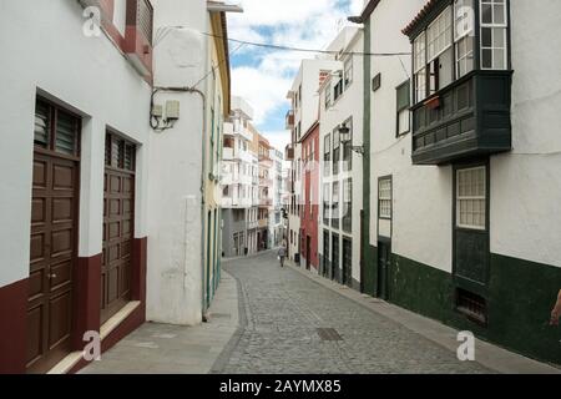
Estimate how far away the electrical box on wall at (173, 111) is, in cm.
952.3
